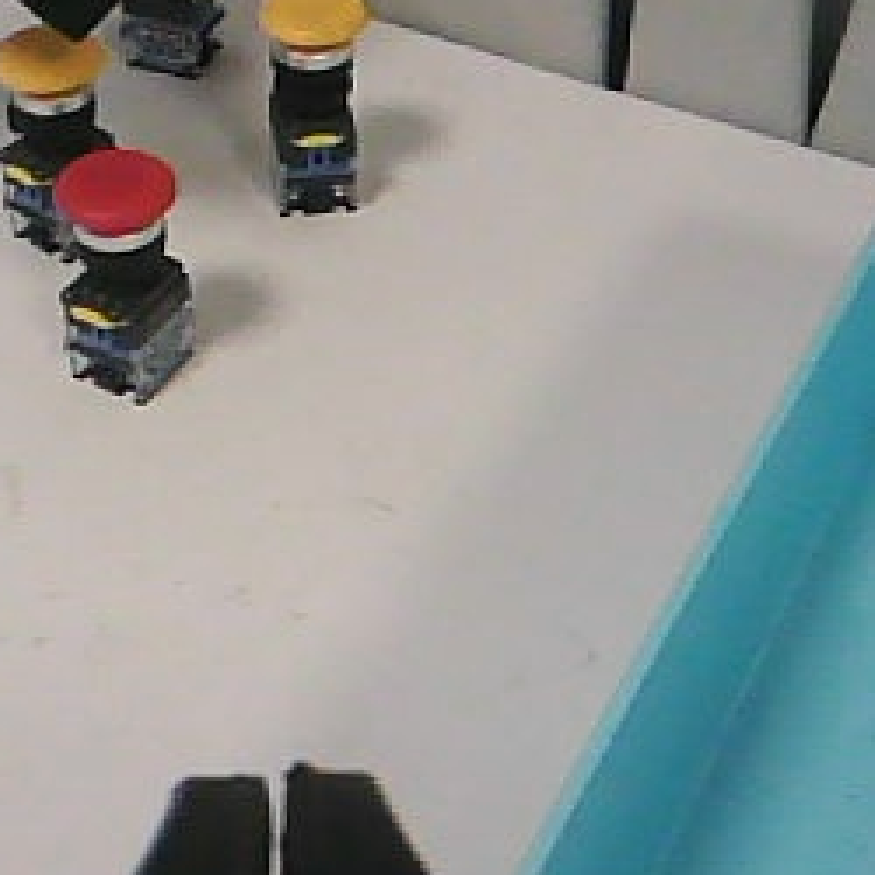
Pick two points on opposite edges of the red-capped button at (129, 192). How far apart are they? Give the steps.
Physical size: about 3.7 cm
Endpoints: (57, 192), (176, 192)
Size in pixels = 176 - 57 = 119 px
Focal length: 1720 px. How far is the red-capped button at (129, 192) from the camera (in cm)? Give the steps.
Depth = focal length * physical size / size in pixels = 1720 * 3.7 / 119 = 53.5 cm
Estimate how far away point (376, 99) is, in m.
0.70
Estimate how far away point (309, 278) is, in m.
0.63
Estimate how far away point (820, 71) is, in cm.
66.9
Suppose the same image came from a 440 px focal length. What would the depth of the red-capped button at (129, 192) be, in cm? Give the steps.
Depth = focal length * physical size / size in pixels = 440 * 3.7 / 119 = 13.7 cm
